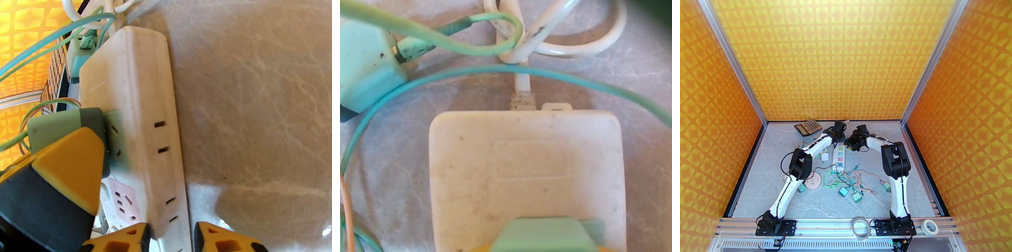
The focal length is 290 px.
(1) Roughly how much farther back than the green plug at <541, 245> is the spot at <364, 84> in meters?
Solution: 0.054m
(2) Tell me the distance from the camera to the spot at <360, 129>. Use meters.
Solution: 0.132m
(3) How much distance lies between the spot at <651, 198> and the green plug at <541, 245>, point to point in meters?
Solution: 0.107m
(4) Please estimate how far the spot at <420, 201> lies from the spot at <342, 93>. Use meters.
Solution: 0.062m
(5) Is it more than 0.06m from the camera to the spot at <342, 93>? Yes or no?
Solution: yes
